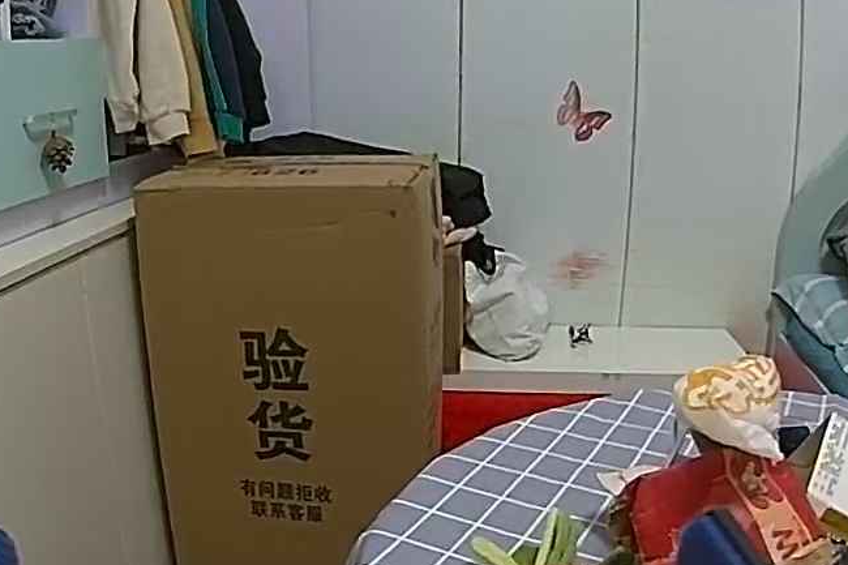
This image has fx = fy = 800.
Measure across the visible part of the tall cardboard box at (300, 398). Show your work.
Real size: about 47.0 cm
Edge pixels: (154, 406), (440, 391)
Apparent size = sqrt((440 - 154)^2 + (406 - 391)^2) = 286 px
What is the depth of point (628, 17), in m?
1.633
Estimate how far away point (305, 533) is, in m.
1.311
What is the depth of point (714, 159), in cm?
167.6
